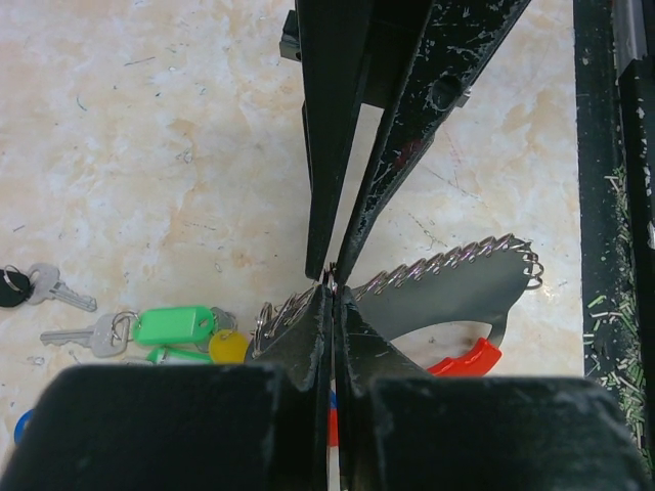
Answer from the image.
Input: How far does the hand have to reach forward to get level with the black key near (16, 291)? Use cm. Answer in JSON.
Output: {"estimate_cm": 4.9}
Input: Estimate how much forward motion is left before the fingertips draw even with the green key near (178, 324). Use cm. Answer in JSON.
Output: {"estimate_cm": 3.1}
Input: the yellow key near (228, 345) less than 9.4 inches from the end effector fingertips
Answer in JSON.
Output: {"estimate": true}
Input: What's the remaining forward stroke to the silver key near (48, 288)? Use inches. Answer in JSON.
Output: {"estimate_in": 2.1}
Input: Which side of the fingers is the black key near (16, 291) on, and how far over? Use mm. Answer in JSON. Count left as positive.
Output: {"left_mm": 192}
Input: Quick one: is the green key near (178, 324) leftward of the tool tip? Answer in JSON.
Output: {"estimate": true}
